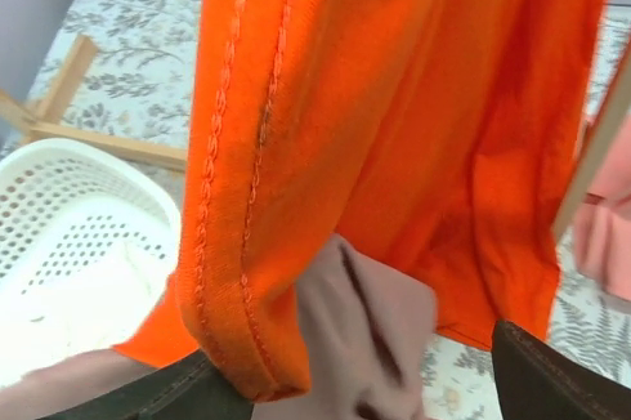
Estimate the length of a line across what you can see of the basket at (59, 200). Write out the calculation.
Real size ≈ 13.7 cm
Opposite edges: (46, 139), (76, 271)
Size in pixels = √((76 - 46)² + (271 - 139)²) = 135 px
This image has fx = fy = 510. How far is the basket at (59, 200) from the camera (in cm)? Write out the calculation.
Distance from the camera = focal length × real size / size in pixels = 510 × 13.7 / 135 = 51.8 cm
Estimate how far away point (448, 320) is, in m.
0.454
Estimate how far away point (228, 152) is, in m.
0.081
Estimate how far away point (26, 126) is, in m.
0.571
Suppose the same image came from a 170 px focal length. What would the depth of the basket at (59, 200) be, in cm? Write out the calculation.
Distance from the camera = focal length × real size / size in pixels = 170 × 13.7 / 135 = 17.3 cm
